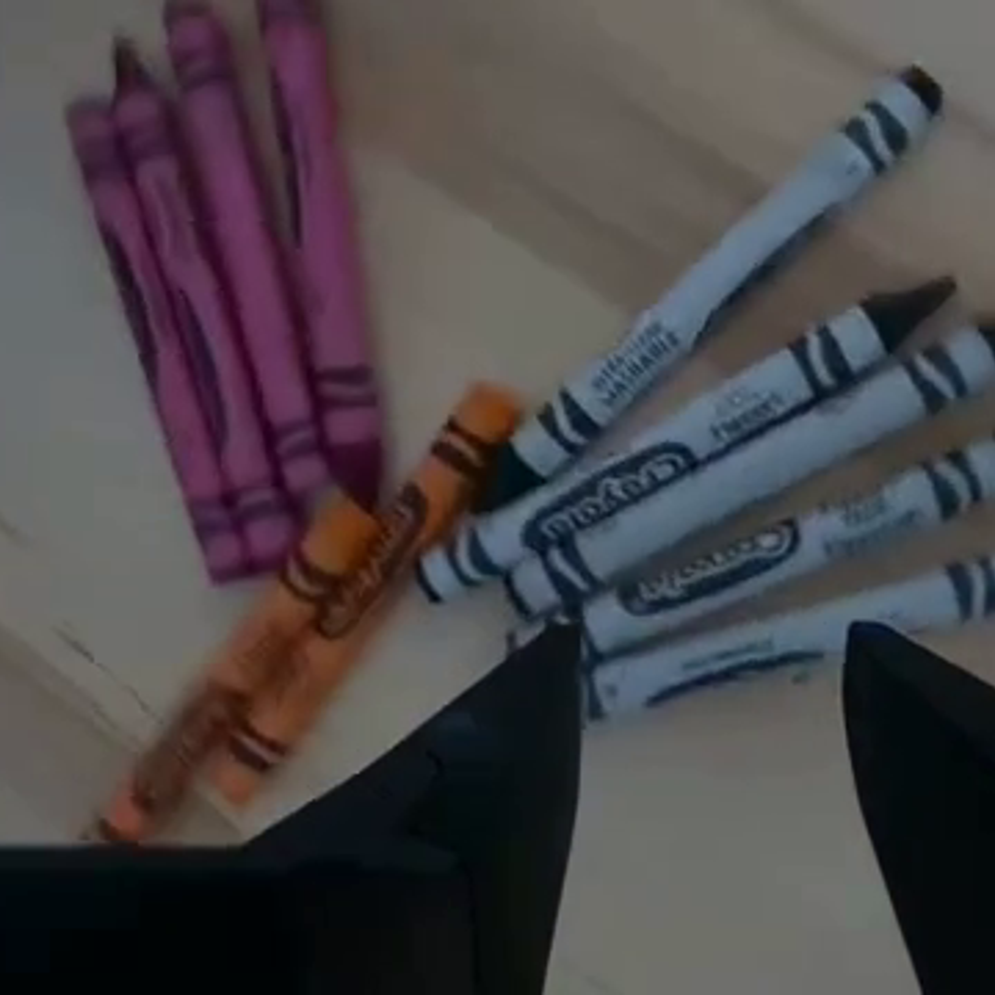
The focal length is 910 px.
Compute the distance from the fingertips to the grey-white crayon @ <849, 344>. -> 0.052 m
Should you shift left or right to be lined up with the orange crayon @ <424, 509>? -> Left
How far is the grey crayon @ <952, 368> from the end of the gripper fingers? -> 0.057 m
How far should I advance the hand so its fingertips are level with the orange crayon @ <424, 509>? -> 0.037 m
